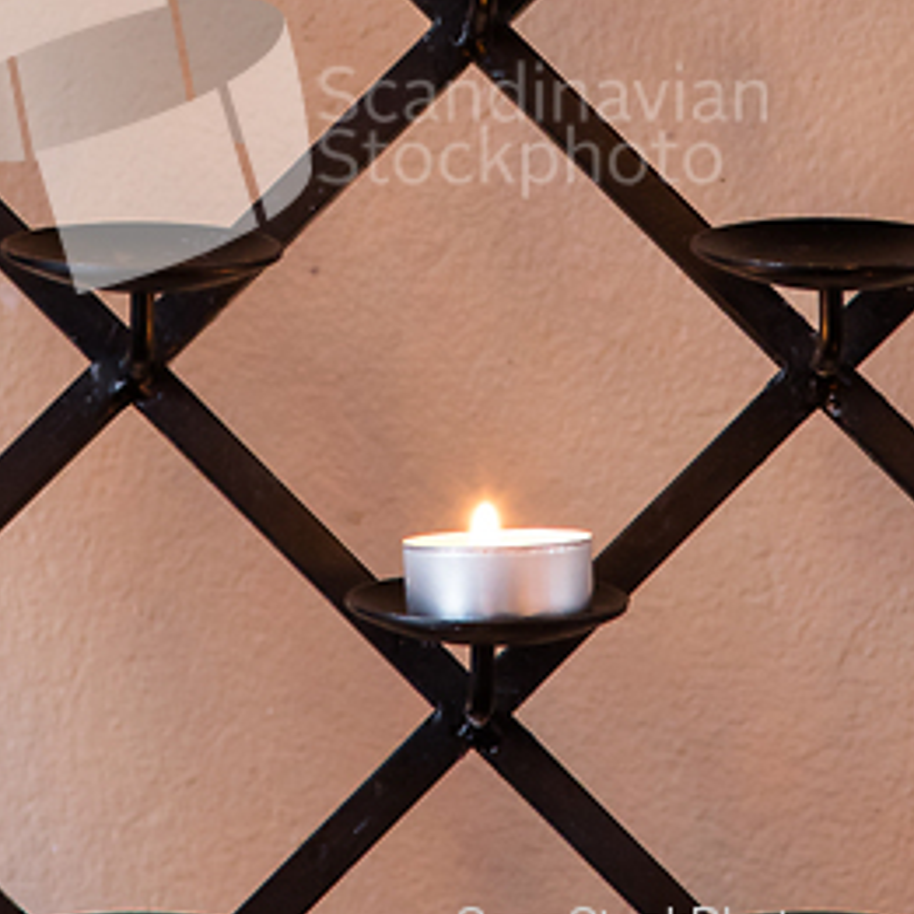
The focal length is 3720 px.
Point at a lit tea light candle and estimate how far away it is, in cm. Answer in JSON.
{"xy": [495, 572], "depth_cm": 76.7}
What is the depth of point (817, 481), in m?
0.899
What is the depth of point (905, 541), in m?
0.898
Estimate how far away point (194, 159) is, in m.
0.896
